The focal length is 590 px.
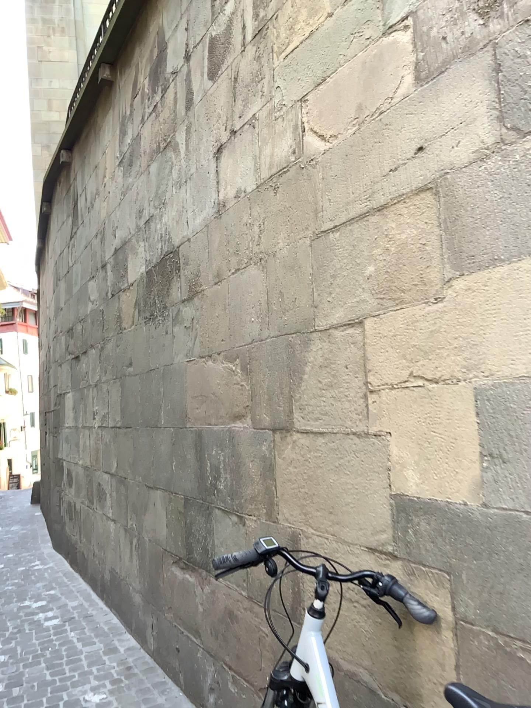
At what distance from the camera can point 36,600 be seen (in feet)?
15.8

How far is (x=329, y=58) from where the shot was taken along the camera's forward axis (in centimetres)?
200

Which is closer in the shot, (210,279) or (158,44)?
(210,279)

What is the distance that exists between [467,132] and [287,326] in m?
0.94

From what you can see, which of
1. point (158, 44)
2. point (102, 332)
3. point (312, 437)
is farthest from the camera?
point (102, 332)

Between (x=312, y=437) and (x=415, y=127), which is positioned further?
(x=312, y=437)

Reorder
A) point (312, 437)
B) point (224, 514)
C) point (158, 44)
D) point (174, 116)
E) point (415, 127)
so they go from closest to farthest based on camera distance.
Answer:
point (415, 127), point (312, 437), point (224, 514), point (174, 116), point (158, 44)

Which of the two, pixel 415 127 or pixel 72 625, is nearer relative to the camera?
pixel 415 127

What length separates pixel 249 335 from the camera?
2.46 m

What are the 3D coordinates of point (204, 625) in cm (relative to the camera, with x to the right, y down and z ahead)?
(-30, 130, 283)

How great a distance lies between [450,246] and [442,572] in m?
0.84

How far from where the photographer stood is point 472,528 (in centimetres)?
144

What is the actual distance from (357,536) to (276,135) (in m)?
1.49

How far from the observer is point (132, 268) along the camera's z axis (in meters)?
3.91

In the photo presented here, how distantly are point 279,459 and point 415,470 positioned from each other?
0.71 metres

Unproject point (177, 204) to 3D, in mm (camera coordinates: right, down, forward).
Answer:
(-479, -788, 3178)

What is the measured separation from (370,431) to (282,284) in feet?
2.32

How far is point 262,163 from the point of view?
237 cm

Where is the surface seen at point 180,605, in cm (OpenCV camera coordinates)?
(-46, 134, 312)

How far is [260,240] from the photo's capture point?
7.82ft

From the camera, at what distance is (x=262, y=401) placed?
233cm

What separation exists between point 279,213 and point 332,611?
1.41 meters

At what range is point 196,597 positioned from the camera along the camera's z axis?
115 inches
